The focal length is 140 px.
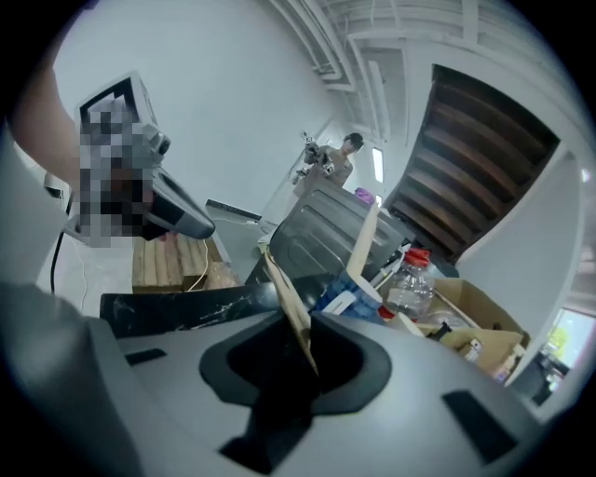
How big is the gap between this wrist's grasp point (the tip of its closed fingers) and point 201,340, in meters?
0.069

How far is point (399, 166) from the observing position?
2.082 m

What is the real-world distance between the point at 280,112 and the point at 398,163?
7.090 feet

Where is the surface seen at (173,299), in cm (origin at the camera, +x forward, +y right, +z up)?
(9.7, -11.4, -5.4)

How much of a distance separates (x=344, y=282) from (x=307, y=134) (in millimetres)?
2234

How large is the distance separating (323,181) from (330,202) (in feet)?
0.397

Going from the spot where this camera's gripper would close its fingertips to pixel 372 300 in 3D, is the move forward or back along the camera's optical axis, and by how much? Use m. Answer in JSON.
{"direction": "forward", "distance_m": 0.053}

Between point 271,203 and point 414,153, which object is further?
point 271,203

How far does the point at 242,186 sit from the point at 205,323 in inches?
75.19

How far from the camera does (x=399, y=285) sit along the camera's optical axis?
0.516 m

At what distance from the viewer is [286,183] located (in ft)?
7.038

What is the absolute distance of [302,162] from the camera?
2.033 m

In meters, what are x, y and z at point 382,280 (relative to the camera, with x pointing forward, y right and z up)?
(0.478, 0.314, -0.155)

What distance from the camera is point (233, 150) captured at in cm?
134.3

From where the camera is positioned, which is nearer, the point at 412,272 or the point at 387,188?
the point at 412,272

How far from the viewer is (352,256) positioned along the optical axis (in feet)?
0.674

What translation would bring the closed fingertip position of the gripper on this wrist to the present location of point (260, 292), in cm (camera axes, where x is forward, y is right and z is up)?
(7.8, -4.7, -1.9)

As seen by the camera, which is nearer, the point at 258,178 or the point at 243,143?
the point at 243,143

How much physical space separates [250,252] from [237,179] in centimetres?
97.2

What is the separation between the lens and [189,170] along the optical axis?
1173 millimetres

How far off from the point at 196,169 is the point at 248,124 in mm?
740

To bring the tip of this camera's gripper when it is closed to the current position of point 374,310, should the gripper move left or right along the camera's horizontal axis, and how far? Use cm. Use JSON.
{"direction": "right", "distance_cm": 11.0}

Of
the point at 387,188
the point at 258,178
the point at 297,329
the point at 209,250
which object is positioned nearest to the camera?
the point at 297,329

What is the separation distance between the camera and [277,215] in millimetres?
2480

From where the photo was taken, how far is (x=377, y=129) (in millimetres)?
1611

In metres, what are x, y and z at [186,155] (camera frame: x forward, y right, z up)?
(1.066, -1.141, 0.860)

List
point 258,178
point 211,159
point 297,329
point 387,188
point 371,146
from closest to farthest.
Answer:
point 297,329
point 211,159
point 258,178
point 371,146
point 387,188
